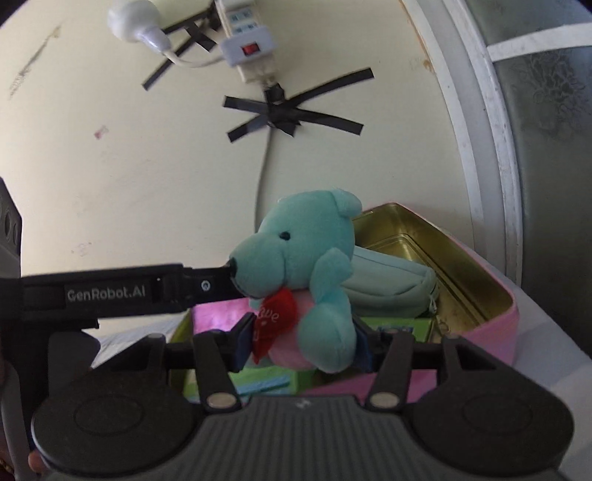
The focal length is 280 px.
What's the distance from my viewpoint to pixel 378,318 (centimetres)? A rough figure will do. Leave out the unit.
23
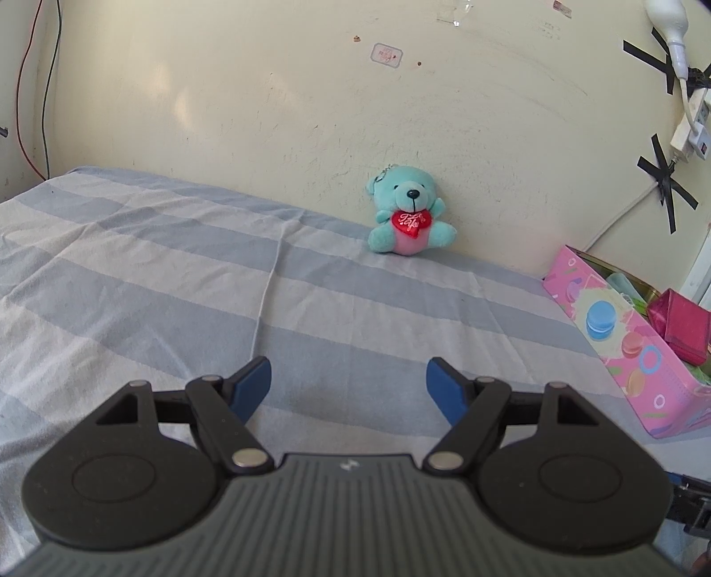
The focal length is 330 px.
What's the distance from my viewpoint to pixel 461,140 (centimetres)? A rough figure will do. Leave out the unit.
36
